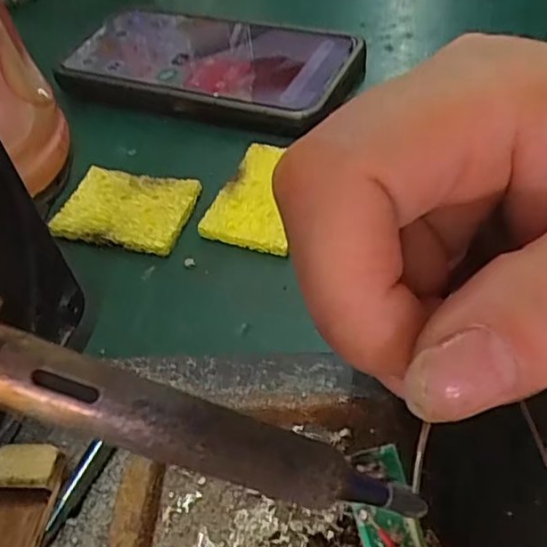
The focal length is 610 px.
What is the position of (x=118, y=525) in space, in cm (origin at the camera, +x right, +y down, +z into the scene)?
(-4.1, 6.6, 15.9)

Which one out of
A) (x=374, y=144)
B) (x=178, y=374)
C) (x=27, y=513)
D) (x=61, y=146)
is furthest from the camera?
(x=61, y=146)

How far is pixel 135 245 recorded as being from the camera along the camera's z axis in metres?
0.242

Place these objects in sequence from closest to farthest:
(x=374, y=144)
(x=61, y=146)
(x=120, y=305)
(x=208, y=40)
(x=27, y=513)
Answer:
(x=374, y=144), (x=27, y=513), (x=120, y=305), (x=61, y=146), (x=208, y=40)

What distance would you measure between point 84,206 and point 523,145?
0.199m

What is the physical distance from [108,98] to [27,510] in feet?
0.715

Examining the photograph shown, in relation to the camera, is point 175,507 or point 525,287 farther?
point 175,507

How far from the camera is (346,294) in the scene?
92 millimetres

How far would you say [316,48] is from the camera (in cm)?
30.5

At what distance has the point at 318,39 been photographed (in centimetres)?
31.0

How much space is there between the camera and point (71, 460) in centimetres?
17.4

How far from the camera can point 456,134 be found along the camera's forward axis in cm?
9.7

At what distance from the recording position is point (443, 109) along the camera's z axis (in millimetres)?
97

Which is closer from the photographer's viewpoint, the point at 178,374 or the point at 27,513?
the point at 27,513

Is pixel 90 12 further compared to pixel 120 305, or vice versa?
pixel 90 12

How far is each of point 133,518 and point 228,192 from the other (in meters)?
0.136

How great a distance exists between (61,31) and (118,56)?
88 millimetres

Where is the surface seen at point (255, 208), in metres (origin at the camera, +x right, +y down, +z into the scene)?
(-0.007, -0.026, 0.243)

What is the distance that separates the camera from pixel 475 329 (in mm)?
90

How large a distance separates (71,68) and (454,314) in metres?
0.289

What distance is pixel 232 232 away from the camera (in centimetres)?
23.7

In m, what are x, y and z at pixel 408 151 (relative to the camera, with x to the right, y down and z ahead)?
(0.021, -0.019, 0.095)
